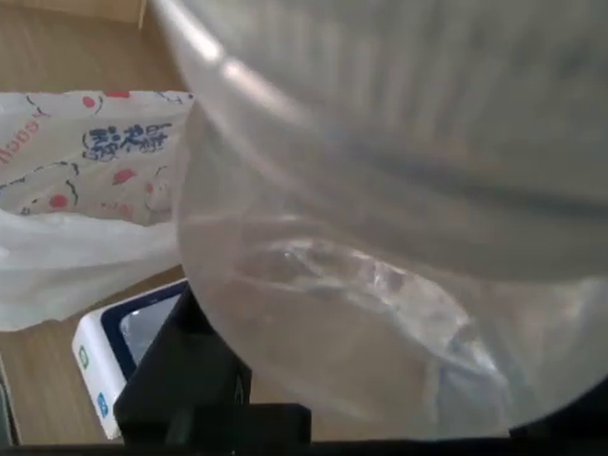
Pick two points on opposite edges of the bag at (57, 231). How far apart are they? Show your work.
Real size ≈ 21.2 cm
Opposite edges: (57, 94), (57, 319)
Size in the image = 319 - 94 = 225 px
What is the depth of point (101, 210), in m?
0.464
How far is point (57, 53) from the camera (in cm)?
67.2
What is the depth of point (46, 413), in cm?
33.7
